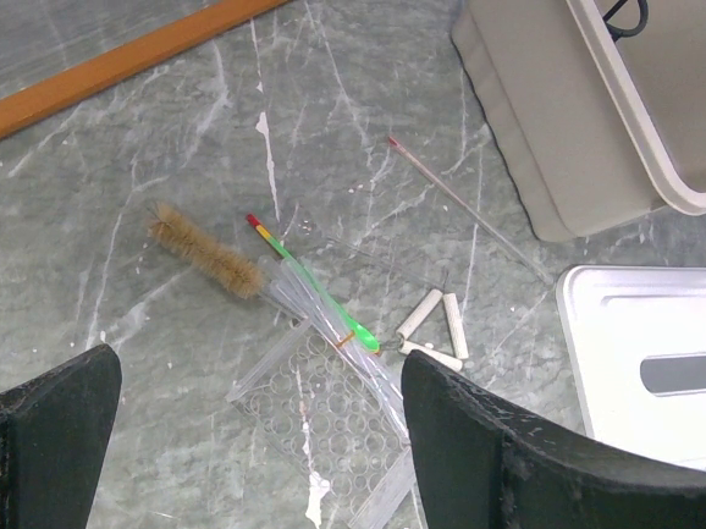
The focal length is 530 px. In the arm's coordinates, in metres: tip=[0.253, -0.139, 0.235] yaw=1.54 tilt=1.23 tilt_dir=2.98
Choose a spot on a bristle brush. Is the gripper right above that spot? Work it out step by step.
Bristle brush: at (207, 251)
Going straight down, the gripper lands at: (160, 422)
Error right in the image ≈ 0.023 m
Error up in the image ≈ 0.124 m
Image right, in the arm's axes = (cos(yaw), sin(yaw)) = (cos(1.54), sin(1.54)) = (0.031, 1.000)
Image up, in the arm's axes = (-sin(yaw), cos(yaw)) = (-1.000, 0.031)
Move = error right * image right + error up * image up = 0.023 * (0.031, 1.000) + 0.124 * (-1.000, 0.031) = (-0.123, 0.027) m
New position = tip + move = (0.253, -0.139) + (-0.123, 0.027) = (0.130, -0.112) m
Distance to move = sqrt((-0.123)^2 + 0.027^2) = 0.126 m
Lined up (within 0.02 m)? 0.126 >= 0.02, so no
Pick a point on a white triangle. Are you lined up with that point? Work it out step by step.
White triangle: at (435, 331)
Going straight down, the gripper lands at: (160, 422)
Error right in the image ≈ 0.217 m
Error up in the image ≈ 0.081 m
Image right, in the arm's axes = (cos(yaw), sin(yaw)) = (cos(1.54), sin(1.54)) = (0.031, 1.000)
Image up, in the arm's axes = (-sin(yaw), cos(yaw)) = (-1.000, 0.031)
Move = error right * image right + error up * image up = 0.217 * (0.031, 1.000) + 0.081 * (-1.000, 0.031) = (-0.074, 0.220) m
New position = tip + move = (0.253, -0.139) + (-0.074, 0.220) = (0.179, 0.081) m
Distance to move = sqrt((-0.074)^2 + 0.220^2) = 0.232 m
Lined up (within 0.02 m)? 0.232 >= 0.02, so no
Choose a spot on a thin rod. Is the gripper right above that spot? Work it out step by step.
Thin rod: at (472, 211)
Going straight down, the gripper lands at: (160, 422)
Error right in the image ≈ 0.263 m
Error up in the image ≈ 0.196 m
Image right, in the arm's axes = (cos(yaw), sin(yaw)) = (cos(1.54), sin(1.54)) = (0.031, 1.000)
Image up, in the arm's axes = (-sin(yaw), cos(yaw)) = (-1.000, 0.031)
Move = error right * image right + error up * image up = 0.263 * (0.031, 1.000) + 0.196 * (-1.000, 0.031) = (-0.188, 0.269) m
New position = tip + move = (0.253, -0.139) + (-0.188, 0.269) = (0.065, 0.130) m
Distance to move = sqrt((-0.188)^2 + 0.269^2) = 0.328 m
Lined up (within 0.02 m)? 0.328 >= 0.02, so no
